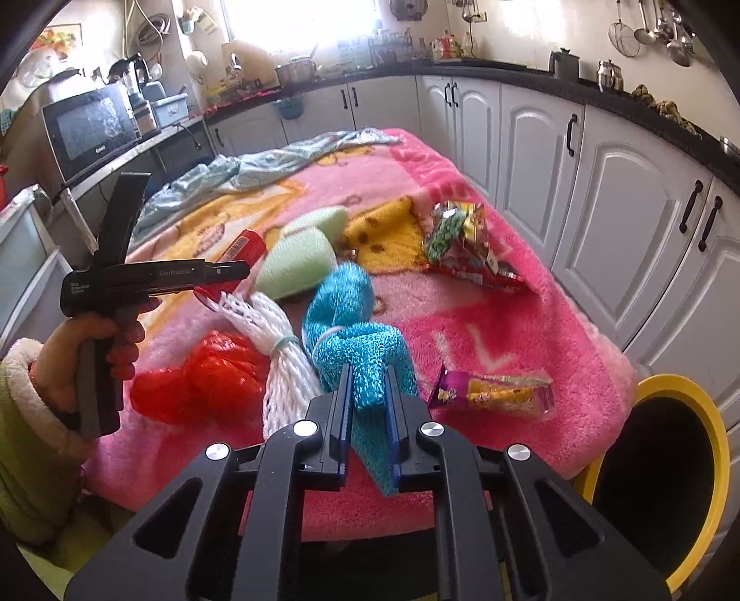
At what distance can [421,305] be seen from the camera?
23.9cm

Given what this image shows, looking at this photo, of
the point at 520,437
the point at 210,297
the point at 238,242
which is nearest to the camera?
the point at 520,437

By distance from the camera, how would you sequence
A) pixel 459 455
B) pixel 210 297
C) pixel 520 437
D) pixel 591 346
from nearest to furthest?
pixel 459 455 < pixel 520 437 < pixel 591 346 < pixel 210 297

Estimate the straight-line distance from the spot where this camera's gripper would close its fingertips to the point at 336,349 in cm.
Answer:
2.8

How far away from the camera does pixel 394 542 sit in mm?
148

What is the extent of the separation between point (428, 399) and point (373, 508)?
8.0 centimetres

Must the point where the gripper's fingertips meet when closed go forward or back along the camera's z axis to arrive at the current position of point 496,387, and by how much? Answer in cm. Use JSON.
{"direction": "forward", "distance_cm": 2.6}

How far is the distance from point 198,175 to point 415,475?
2.506 feet

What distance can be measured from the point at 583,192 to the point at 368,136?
0.615m

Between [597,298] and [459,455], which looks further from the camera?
[597,298]

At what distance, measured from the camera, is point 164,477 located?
152mm

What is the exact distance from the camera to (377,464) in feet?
0.392

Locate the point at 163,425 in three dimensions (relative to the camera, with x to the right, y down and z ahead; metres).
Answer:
(-0.179, 0.107, 0.186)

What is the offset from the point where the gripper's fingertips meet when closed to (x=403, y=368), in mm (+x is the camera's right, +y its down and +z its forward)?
(17, -4, 11)

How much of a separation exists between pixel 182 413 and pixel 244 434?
5.1 cm

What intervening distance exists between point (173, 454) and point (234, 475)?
0.586 ft

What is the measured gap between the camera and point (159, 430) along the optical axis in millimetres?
183

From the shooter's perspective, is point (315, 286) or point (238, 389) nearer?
point (238, 389)

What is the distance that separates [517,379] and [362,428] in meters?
0.104

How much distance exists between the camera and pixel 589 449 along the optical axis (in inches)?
5.15

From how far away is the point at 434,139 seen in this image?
1.442 meters

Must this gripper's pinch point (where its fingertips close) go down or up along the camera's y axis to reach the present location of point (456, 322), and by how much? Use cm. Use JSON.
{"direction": "up", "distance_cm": 2.1}

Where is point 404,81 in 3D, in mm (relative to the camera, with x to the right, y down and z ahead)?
(220, -1326, 1297)

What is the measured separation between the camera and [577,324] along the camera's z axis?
195 millimetres

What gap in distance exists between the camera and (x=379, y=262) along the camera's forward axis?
0.285 metres

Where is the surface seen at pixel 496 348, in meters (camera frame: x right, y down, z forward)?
(0.097, 0.033, 0.195)

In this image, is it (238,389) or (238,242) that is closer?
(238,389)
